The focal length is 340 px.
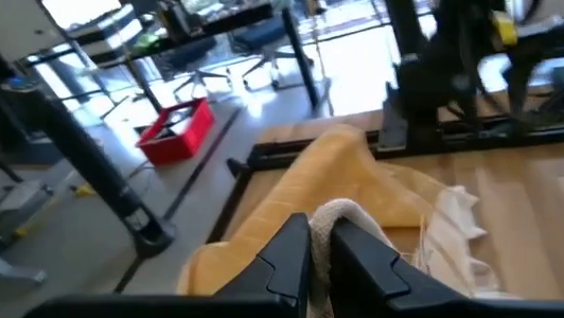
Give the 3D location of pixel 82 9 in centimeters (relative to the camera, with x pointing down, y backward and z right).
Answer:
(-135.5, -308.4, -181.0)

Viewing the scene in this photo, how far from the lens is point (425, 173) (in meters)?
0.597

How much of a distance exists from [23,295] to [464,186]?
8.041 ft

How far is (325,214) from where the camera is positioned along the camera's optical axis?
0.317 feet

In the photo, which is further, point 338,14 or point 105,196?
point 338,14

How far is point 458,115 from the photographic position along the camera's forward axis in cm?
61.0

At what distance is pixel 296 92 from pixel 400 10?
242.6 centimetres

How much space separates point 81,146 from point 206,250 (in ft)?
4.243

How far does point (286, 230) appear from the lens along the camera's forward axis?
3.51 inches

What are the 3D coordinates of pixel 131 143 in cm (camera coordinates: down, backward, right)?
(-14.8, -329.7, -145.8)

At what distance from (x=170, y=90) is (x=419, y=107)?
11.290 ft

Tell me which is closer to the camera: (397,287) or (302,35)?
(397,287)

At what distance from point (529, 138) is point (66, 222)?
9.276 feet

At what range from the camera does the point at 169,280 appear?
67.12 inches

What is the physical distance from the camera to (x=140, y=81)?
9.148 feet

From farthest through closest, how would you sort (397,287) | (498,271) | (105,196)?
(105,196) → (498,271) → (397,287)

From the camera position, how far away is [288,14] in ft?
7.002

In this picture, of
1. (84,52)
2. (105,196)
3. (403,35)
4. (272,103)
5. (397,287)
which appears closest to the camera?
(397,287)

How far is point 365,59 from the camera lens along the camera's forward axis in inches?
115.58

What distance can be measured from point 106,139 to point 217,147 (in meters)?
1.696

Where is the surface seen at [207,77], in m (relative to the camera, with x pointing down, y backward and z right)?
(-0.866, -3.685, -0.804)

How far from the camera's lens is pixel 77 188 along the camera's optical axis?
111.88 inches

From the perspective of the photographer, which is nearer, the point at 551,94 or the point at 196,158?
the point at 551,94
